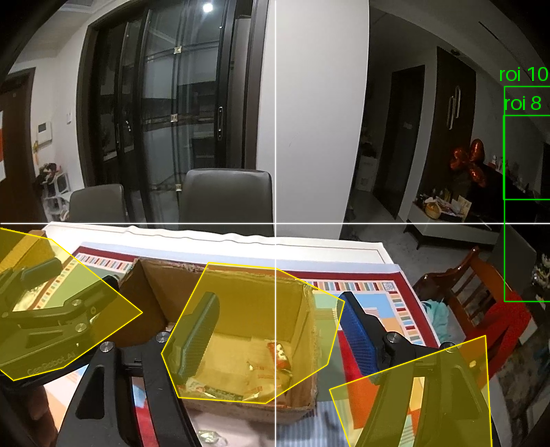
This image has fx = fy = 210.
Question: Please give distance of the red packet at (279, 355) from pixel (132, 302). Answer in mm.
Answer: 219 millimeters

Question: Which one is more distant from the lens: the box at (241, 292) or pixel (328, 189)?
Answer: pixel (328, 189)

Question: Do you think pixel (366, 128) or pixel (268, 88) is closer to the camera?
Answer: pixel (268, 88)

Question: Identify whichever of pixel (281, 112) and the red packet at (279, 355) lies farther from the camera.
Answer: pixel (281, 112)

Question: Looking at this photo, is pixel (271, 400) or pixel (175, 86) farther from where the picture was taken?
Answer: pixel (175, 86)

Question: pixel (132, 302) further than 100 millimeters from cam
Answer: yes

